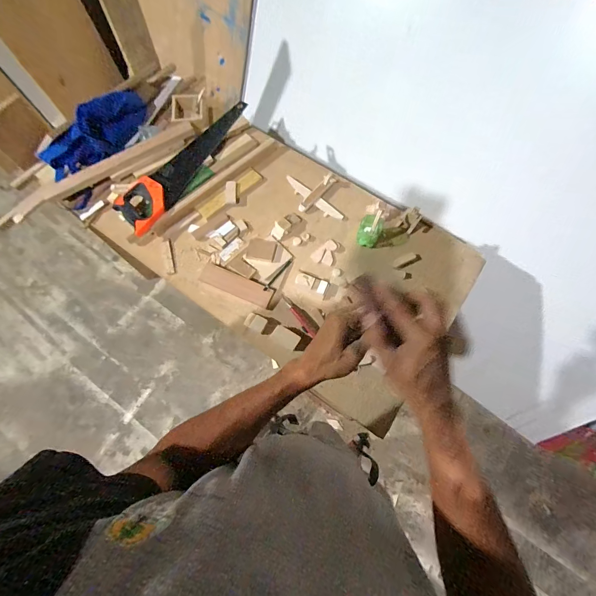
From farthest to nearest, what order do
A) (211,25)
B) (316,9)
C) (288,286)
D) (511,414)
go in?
(511,414) → (211,25) → (316,9) → (288,286)

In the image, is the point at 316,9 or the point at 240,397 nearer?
the point at 240,397

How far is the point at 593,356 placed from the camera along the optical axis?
1053 millimetres

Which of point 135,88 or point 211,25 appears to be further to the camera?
point 211,25

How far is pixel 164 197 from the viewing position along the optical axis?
2.616 feet

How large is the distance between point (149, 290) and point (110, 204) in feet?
2.844

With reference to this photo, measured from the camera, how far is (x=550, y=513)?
4.006 ft

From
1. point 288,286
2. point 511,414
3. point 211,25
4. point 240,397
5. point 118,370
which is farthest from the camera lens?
point 118,370

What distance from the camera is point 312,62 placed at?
1.107 meters

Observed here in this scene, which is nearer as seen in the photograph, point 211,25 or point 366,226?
point 366,226

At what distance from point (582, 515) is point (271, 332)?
4.966ft

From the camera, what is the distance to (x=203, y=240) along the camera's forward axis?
803mm

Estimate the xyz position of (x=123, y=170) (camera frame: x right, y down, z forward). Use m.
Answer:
(-0.491, -0.360, 0.844)

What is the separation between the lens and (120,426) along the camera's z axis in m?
1.402

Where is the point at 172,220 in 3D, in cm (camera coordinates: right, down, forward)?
(-33.6, -20.7, 80.2)

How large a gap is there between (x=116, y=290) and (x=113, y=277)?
70mm

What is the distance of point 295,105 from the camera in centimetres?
120.8

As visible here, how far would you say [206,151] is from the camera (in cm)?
86.3

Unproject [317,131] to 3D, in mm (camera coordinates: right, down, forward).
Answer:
(80, -680, 1224)

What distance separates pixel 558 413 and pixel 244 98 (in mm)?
1847

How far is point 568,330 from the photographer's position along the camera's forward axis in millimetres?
1078

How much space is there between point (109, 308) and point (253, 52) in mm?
1379

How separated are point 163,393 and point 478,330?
1.460 metres
